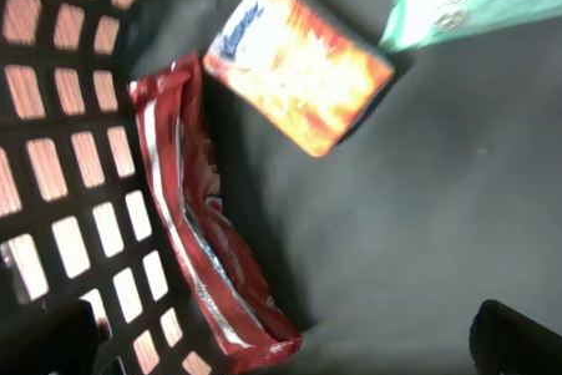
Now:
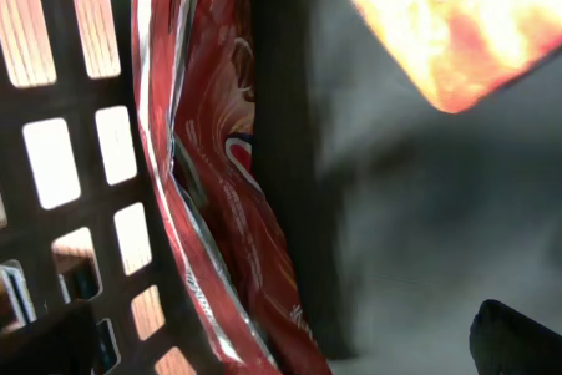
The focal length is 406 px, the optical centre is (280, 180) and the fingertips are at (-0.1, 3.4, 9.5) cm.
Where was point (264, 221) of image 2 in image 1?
[238, 243]
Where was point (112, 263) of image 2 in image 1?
[145, 292]
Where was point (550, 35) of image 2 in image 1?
[347, 117]
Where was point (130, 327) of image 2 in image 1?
[162, 337]
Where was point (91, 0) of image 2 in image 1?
[115, 132]
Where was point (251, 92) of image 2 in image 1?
[216, 168]
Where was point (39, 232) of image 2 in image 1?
[105, 272]
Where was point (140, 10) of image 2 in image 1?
[147, 134]
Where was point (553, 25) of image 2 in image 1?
[348, 110]
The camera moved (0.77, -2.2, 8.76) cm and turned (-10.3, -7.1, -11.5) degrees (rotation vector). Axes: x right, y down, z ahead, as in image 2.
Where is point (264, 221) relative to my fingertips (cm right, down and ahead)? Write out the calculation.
Match in image 1: (238, 243)
Lens distortion: small
With the camera's turn undone = (238, 243) rotated by (10.3, 7.1, 11.5) degrees = (284, 165)
Disparity in y = 165 − 221 = -56 px
Pixels from centre = 165 − 180 = -15 px
Depth = (focal length × move down − pixels from centre × move ahead) / disparity = (406 × (-2.2) − (-15) × 8.76) / (-56) = (-893.2 − (-131.4)) / (-56) = -761.8 / (-56) = 13.6 cm
Right of the camera = (x − centre x) × depth / focal length = (264 − 280) × 13.6 / 406 = -0.5 cm
Down from the camera = (y − centre y) × depth / focal length = (221 − 180) × 13.6 / 406 = 1.4 cm
From the fingertips = (right, down, depth) − fingertips = (-0.5, 1.4, 13.6) − (-0.1, 3.4, 9.5) = (-0.4, -2.0, 4.1) cm
Between the fingers? no
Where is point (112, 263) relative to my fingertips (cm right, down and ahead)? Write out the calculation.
Match in image 1: (145, 292)
Lens distortion: small
With the camera's turn undone = (145, 292) rotated by (10.3, 7.1, 11.5) degrees = (190, 192)
Disparity in x = 190 − 112 = 78 px
Pixels from centre = 190 − 280 = -90 px
Depth = (focal length × move right − pixels from centre × move ahead) / disparity = (406 × 0.77 − (-90) × 8.76) / 78 = (312.62 − (-788.4)) / 78 = 1101.02 / 78 = 14.1 cm
Right of the camera = (x − centre x) × depth / focal length = (112 − 280) × 14.1 / 406 = -5.8 cm
Down from the camera = (y − centre y) × depth / focal length = (263 − 180) × 14.1 / 406 = 2.9 cm
From the fingertips = (right, down, depth) − fingertips = (-5.8, 2.9, 14.1) − (-0.1, 3.4, 9.5) = (-5.7, -0.5, 4.6) cm
Between the fingers? no
